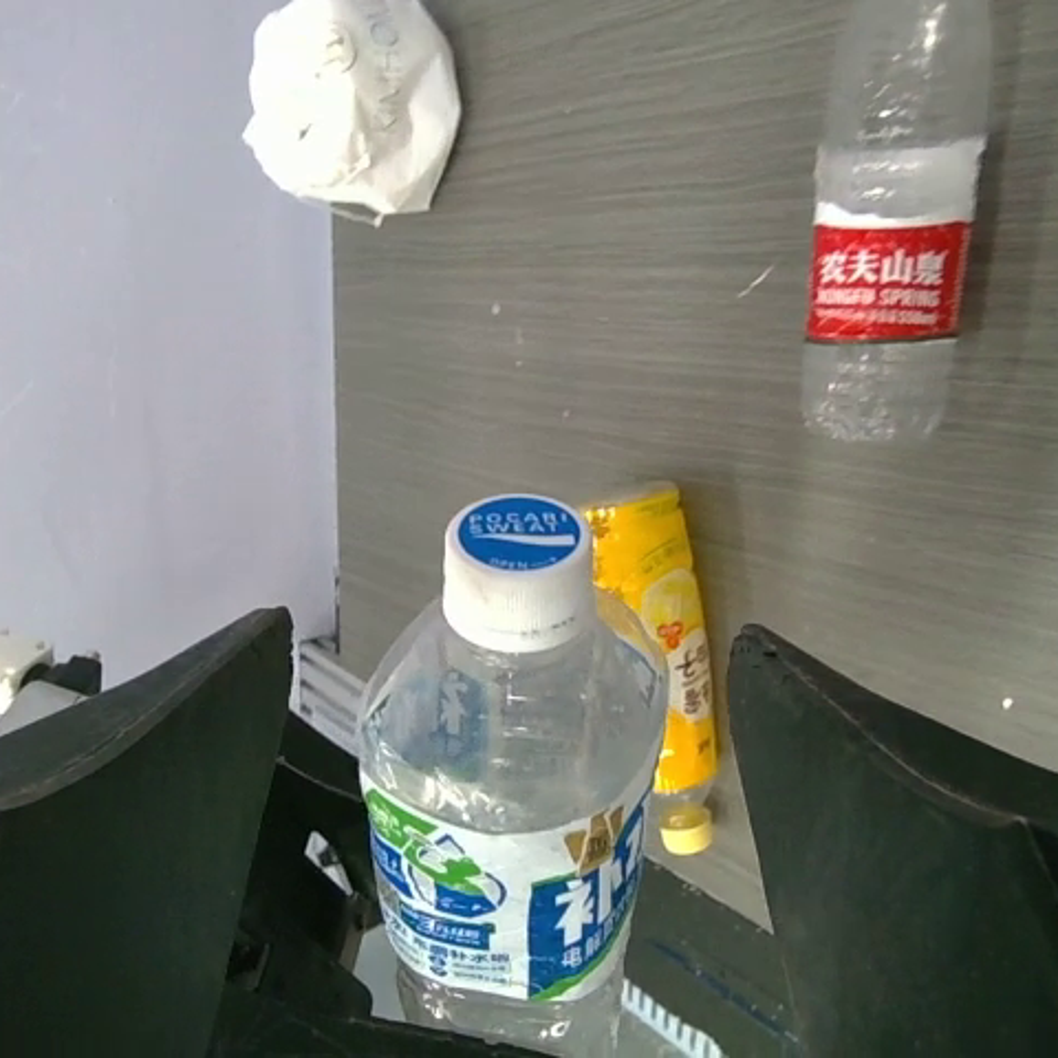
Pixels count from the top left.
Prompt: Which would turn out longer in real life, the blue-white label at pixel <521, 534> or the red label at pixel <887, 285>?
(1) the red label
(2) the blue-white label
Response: 1

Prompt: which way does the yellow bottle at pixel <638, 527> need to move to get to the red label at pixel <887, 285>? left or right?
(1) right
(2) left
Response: 1

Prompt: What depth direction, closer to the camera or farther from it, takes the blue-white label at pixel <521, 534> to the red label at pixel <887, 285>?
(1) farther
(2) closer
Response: 1

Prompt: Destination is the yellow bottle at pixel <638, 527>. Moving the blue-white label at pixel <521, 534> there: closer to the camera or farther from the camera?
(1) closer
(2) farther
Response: 2

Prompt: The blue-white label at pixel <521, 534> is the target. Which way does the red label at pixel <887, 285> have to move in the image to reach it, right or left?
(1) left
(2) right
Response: 1

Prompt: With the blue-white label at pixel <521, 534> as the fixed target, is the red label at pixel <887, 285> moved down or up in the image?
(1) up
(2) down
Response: 2

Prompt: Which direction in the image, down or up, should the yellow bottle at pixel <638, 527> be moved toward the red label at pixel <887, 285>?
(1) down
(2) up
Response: 2

